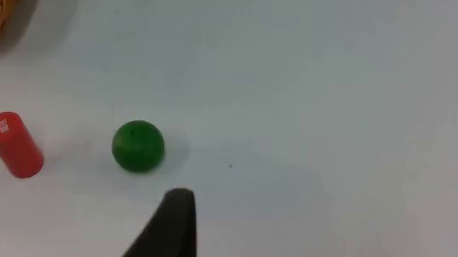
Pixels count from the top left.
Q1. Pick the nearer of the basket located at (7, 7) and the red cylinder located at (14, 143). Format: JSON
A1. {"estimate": "red cylinder"}

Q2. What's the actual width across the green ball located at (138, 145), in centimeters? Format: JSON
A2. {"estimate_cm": 4.3}

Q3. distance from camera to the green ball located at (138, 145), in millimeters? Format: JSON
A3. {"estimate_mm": 416}

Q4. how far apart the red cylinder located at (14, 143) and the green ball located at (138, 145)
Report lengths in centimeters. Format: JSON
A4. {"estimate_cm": 9.5}

